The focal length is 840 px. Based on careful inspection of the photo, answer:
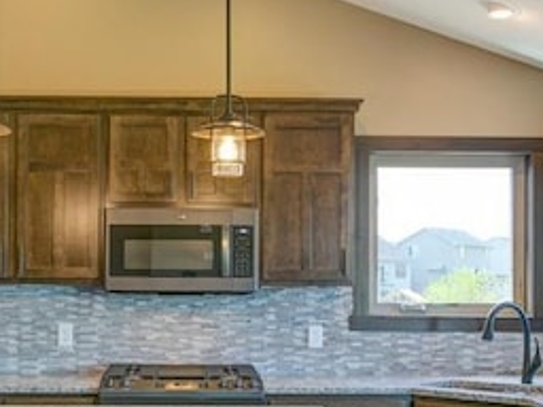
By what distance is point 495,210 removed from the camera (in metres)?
4.76

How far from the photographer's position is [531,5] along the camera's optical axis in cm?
391

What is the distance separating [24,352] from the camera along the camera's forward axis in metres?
4.37

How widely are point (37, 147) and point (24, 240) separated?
477 mm

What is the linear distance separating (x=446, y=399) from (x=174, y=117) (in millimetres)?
1906

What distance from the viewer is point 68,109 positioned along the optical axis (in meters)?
4.21

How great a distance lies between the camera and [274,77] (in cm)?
463

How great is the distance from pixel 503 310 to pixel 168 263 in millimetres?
1853

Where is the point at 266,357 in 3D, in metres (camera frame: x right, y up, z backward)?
(-0.03, -0.84, -4.51)

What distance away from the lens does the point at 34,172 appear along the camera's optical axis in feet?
13.7

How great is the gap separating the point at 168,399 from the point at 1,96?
1.76 m

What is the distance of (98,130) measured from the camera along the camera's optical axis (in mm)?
4223

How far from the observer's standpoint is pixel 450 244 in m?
4.74

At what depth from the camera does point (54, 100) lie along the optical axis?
4.20 meters

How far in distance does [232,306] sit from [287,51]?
1.42 metres

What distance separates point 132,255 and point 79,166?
53 centimetres

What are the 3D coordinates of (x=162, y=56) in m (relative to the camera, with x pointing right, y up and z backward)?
(-0.60, 0.80, -4.58)

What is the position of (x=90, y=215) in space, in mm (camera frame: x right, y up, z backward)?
(-920, -60, -4188)
